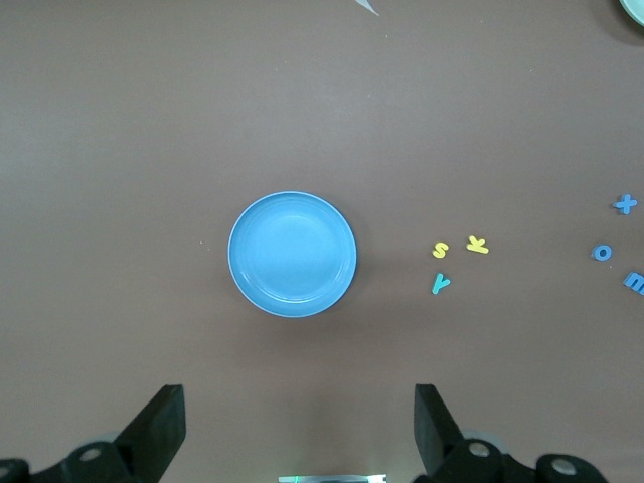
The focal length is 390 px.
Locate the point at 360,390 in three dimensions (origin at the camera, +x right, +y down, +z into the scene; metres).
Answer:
(0.061, 0.247, 0.663)

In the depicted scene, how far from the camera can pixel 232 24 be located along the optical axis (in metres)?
0.57

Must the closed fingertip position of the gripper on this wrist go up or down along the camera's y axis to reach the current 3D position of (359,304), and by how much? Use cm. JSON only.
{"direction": "down", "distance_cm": 3.3}

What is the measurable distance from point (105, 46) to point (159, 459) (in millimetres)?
645

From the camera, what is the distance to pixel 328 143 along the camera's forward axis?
1.941ft

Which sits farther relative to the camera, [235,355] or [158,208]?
[235,355]

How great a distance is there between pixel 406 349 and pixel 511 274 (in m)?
0.21

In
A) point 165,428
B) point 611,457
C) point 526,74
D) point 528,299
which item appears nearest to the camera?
point 165,428

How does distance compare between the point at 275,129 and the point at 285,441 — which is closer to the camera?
the point at 275,129

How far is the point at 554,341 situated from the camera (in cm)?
63.0

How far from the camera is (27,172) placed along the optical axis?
2.038 ft

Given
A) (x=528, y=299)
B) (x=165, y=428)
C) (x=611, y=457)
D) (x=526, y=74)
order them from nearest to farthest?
(x=165, y=428), (x=526, y=74), (x=528, y=299), (x=611, y=457)

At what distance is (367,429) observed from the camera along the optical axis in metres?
0.68

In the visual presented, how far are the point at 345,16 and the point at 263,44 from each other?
0.13 meters

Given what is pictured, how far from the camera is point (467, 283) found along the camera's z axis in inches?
24.39

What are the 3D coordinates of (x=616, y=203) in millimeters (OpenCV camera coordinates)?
(439, -64, 583)

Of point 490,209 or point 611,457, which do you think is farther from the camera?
point 611,457

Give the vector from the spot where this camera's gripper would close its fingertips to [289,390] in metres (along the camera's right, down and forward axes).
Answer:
(-0.051, 0.187, 0.505)

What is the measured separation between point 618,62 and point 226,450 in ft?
2.88

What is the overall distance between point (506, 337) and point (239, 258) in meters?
0.45

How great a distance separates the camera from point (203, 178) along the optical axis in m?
0.61

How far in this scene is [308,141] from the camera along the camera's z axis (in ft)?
1.94

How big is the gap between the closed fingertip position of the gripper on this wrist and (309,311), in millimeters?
454

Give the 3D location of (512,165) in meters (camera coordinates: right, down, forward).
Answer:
(0.282, -0.121, 0.583)

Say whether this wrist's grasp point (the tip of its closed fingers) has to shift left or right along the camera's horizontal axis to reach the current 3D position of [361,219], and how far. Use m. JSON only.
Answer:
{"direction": "right", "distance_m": 0.067}

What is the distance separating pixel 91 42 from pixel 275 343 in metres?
0.55

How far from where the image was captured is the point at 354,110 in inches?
22.86
